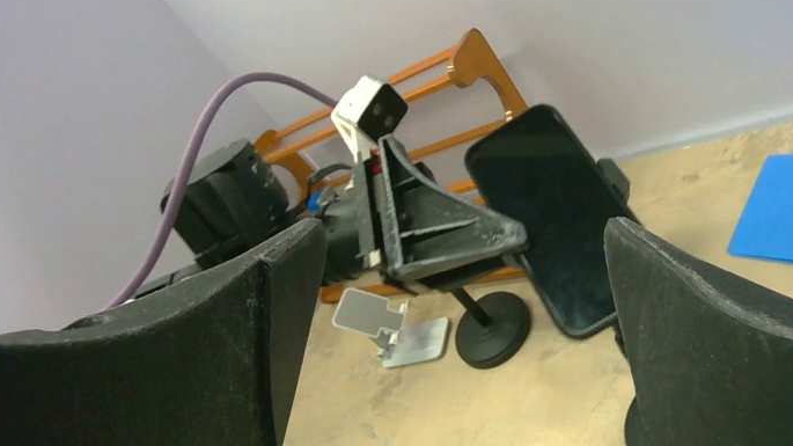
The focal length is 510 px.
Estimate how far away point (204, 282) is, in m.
0.096
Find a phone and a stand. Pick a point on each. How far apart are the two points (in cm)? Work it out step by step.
Phone: pixel (534, 170), depth ≈ 33.1 cm
Stand: pixel (496, 321), depth ≈ 66.7 cm
Offset across the image ≈ 19.6 cm
Depth offset = 66.7 - 33.1 = 33.6 cm
Total distance = √(offset across the image² + depth offset²) = √(19.6² + 33.6²) = 38.9 cm
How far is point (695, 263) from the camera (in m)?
0.105
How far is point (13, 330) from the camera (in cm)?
63.6
